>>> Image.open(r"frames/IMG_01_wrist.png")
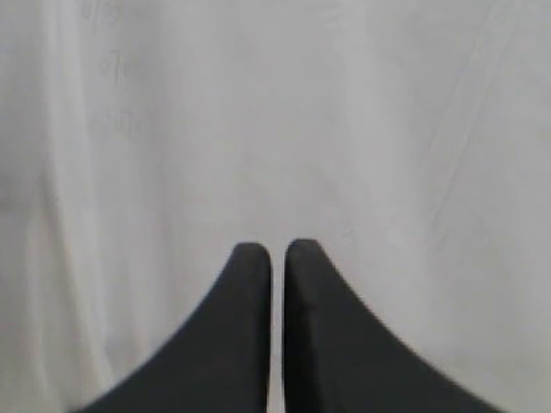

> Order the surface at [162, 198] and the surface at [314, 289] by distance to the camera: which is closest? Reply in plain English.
Pretty sure it's the surface at [314, 289].
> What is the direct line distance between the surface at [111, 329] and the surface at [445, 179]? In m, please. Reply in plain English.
roughly 0.456 m
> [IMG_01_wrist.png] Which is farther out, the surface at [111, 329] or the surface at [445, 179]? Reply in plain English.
The surface at [111, 329] is farther.
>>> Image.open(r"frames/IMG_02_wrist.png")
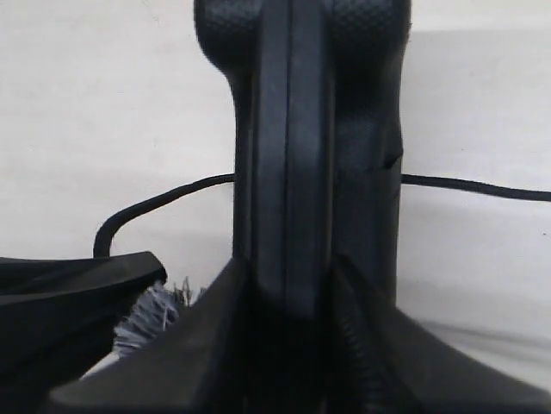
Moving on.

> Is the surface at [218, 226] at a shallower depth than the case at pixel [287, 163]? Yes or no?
no
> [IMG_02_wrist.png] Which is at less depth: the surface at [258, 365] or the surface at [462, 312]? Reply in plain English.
the surface at [258, 365]
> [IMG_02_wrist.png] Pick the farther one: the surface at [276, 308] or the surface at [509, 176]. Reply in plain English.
The surface at [509, 176].
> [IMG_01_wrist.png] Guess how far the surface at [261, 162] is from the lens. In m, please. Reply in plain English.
0.748 m or so.
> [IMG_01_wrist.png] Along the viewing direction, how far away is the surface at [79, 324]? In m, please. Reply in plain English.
The surface at [79, 324] sits about 0.881 m away.
